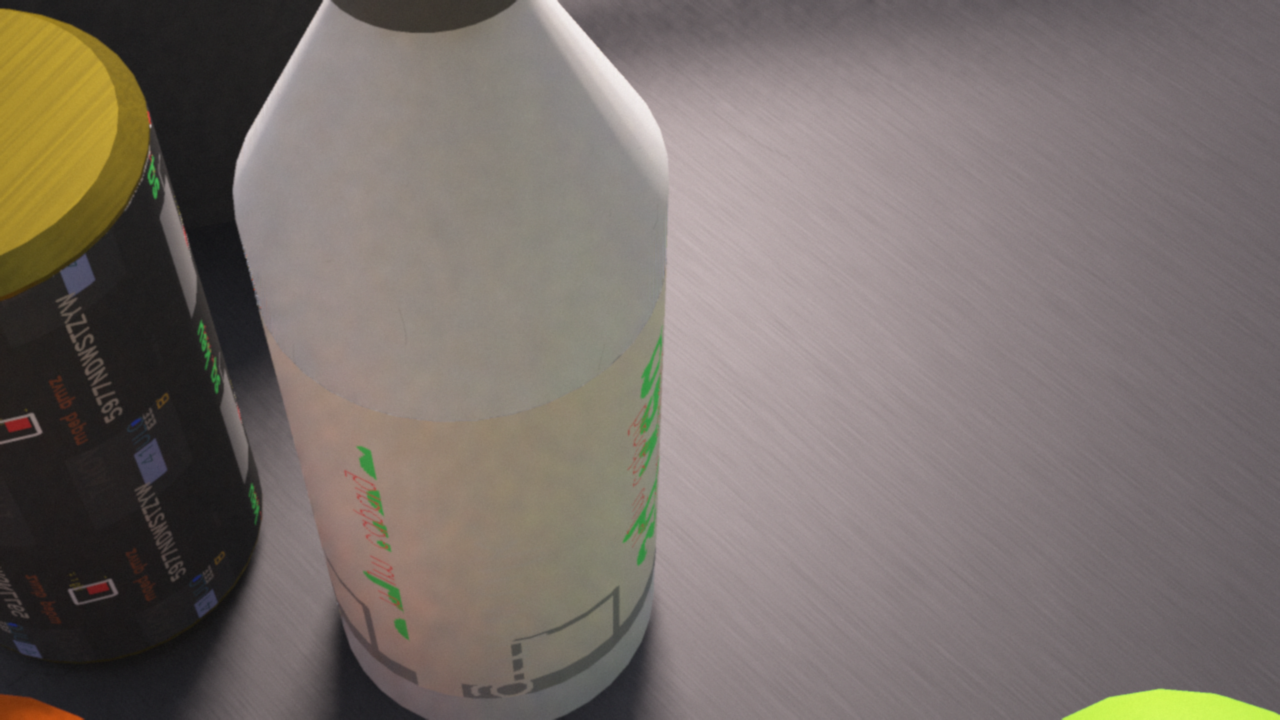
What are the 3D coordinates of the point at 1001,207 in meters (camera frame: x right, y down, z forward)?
(0.088, -0.037, 0.434)

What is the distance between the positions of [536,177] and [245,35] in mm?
165

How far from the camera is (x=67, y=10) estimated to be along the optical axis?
1.201 ft

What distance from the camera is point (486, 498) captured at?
0.923 feet

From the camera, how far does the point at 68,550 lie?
1.054 ft

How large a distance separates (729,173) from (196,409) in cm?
16.5

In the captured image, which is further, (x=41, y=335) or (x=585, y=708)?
(x=585, y=708)

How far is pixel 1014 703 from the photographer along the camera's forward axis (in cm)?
35.7

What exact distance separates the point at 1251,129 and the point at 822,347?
0.435 feet

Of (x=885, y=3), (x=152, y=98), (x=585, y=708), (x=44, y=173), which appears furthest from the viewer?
(x=885, y=3)

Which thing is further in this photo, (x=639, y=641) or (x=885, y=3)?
(x=885, y=3)

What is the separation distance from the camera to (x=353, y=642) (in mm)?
354

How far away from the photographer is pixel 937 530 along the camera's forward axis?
38.0 cm

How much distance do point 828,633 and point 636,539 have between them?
0.062m

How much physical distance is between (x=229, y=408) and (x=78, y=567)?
0.041m

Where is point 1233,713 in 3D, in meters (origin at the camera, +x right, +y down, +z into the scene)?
(0.097, 0.057, 0.289)

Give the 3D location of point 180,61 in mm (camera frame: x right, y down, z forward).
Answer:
(-99, -64, 383)

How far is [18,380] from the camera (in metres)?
0.281

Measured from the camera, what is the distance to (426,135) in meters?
0.235

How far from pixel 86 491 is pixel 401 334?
9.2 centimetres

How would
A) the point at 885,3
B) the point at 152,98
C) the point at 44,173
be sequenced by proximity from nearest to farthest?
the point at 44,173, the point at 152,98, the point at 885,3

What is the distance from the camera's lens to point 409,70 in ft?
0.758

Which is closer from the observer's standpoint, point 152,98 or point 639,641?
point 639,641
